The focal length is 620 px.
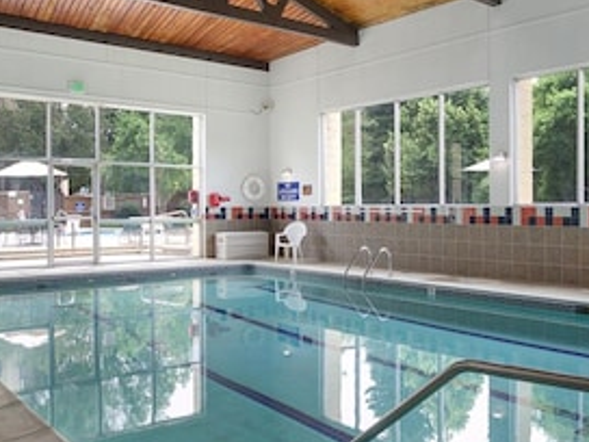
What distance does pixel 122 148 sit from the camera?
10.9m

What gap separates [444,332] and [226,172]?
680cm

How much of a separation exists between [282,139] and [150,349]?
6903 millimetres

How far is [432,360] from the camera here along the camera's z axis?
15.8 feet

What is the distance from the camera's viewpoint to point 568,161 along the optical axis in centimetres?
716

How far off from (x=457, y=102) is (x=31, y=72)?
6397 millimetres

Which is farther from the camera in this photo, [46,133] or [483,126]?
[46,133]

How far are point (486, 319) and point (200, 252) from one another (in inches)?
259

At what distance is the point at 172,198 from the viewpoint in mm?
11520

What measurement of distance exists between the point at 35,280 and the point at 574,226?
7.29 metres

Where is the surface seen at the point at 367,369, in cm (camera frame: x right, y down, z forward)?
(57, 112, 467)

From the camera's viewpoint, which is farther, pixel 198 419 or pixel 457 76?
pixel 457 76

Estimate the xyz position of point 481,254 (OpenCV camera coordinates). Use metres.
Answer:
(2.53, 0.45, 8.06)

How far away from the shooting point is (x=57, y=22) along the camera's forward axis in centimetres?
1001

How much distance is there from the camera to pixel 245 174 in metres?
11.9

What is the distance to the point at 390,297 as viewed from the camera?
24.9 feet

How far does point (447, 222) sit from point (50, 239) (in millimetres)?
6211

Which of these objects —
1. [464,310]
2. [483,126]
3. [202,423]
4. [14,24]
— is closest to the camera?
[202,423]

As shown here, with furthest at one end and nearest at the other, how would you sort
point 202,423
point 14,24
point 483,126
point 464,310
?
point 14,24, point 483,126, point 464,310, point 202,423

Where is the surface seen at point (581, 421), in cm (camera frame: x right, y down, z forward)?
(164, 114, 337)

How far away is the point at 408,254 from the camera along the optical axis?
9.12 metres

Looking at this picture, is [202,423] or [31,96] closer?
[202,423]

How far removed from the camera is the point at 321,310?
22.8 ft
